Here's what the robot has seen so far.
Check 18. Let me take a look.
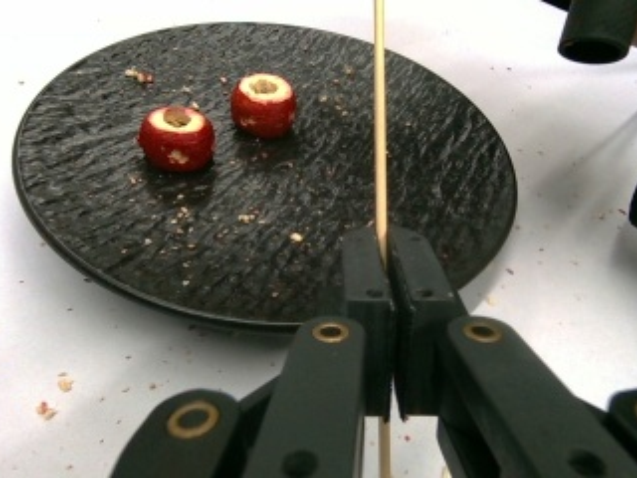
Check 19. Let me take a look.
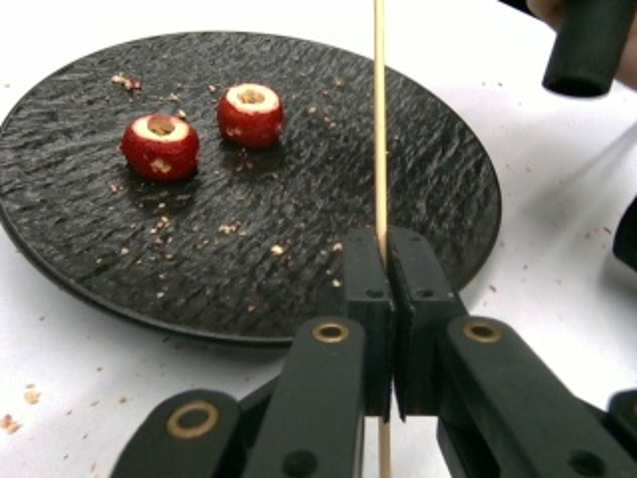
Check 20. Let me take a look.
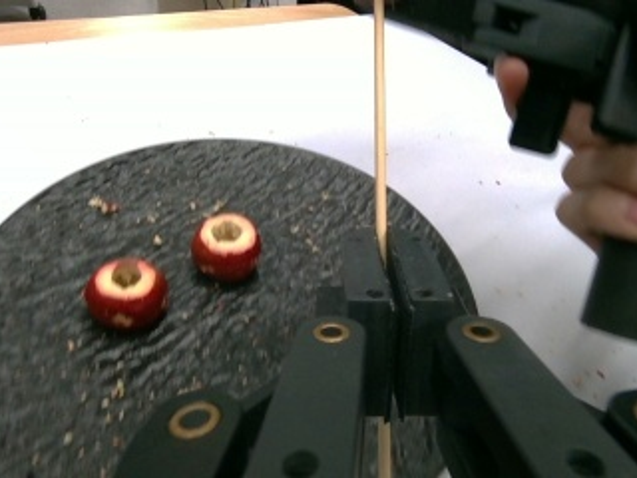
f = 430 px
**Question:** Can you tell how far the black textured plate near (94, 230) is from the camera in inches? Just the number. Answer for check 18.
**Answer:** 5.7

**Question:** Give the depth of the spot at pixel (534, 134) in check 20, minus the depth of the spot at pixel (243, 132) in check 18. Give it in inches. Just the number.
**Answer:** -2.2

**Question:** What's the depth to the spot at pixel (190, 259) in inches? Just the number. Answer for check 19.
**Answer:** 5.9

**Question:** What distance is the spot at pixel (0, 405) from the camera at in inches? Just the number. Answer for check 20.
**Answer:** 5.5

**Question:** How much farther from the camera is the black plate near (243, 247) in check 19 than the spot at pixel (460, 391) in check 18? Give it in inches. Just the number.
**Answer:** 3.9

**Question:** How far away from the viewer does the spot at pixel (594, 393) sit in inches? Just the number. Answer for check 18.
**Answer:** 5.7

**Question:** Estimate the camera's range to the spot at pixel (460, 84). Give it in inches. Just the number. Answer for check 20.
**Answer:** 17.0

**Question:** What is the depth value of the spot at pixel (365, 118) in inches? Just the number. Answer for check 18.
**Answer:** 9.0

